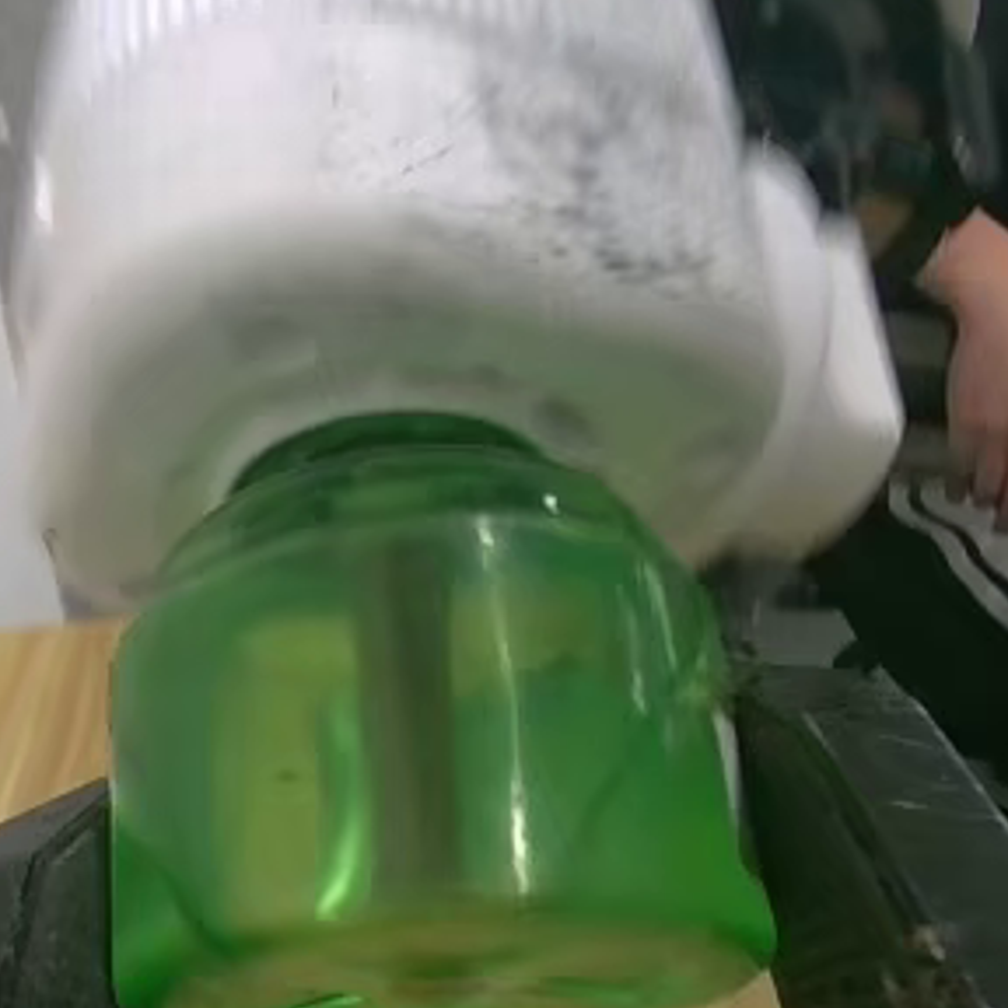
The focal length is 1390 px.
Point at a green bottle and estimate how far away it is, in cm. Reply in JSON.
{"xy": [428, 803], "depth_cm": 7.5}
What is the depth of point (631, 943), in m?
0.077
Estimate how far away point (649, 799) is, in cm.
7.8
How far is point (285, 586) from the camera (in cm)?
8.2
